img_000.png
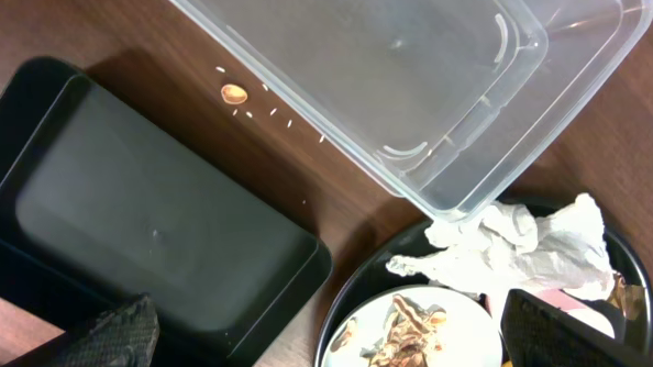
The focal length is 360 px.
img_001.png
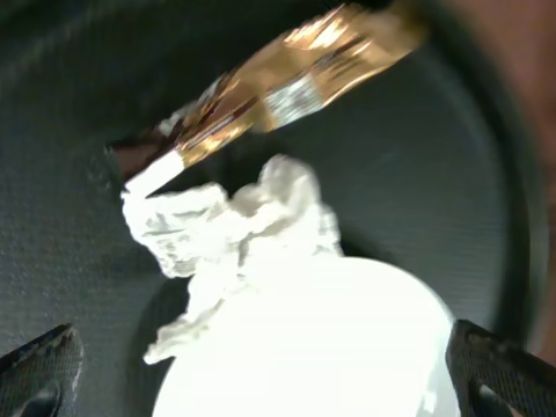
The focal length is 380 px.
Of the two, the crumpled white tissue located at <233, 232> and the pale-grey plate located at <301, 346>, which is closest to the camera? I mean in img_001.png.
the crumpled white tissue
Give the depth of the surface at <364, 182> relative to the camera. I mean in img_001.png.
219 millimetres
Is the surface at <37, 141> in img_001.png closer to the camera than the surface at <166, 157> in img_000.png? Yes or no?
yes
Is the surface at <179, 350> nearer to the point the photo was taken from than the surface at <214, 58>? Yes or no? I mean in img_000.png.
no
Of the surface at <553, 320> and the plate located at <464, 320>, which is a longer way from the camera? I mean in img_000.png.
the plate located at <464, 320>
